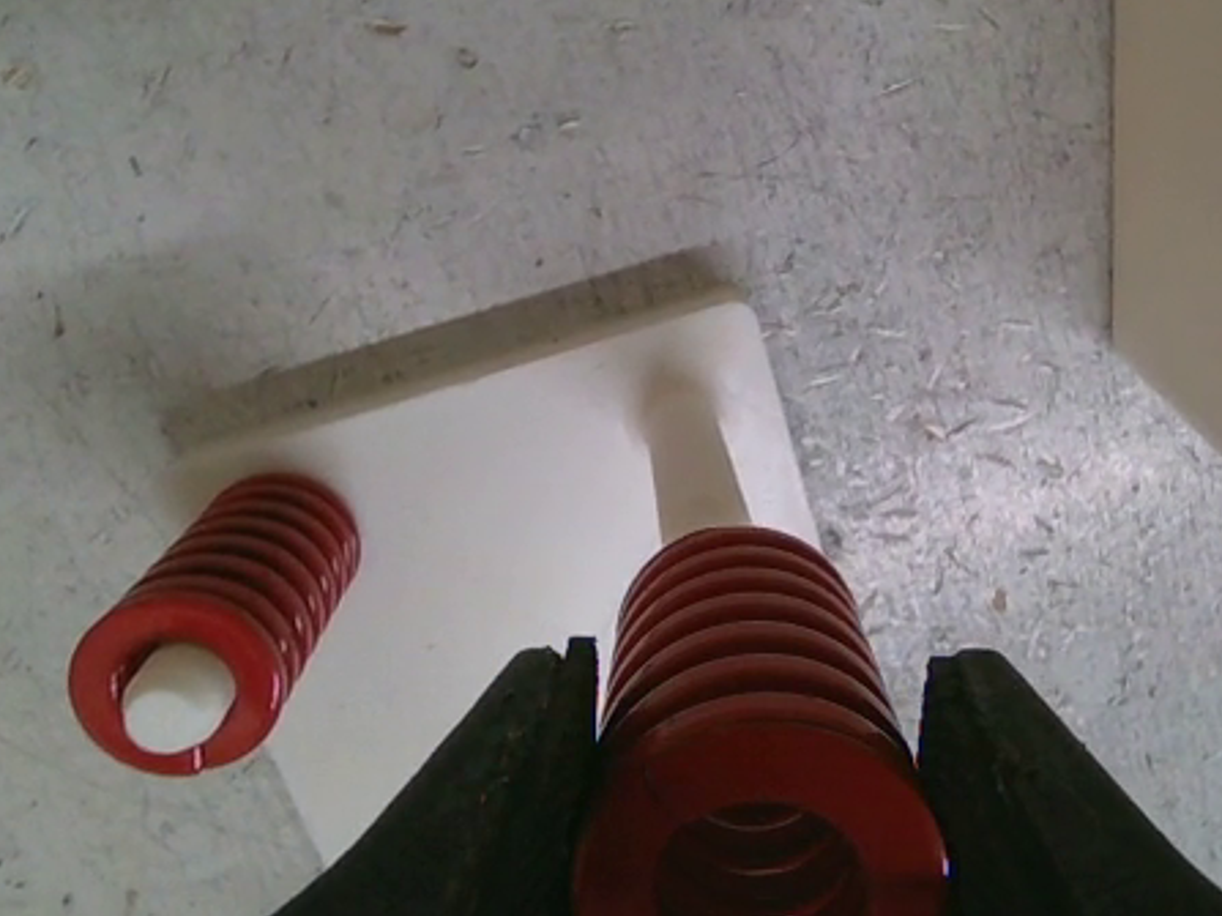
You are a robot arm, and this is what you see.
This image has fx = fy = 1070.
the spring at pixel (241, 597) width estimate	2.9 cm.
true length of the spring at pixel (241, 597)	5.8 cm.
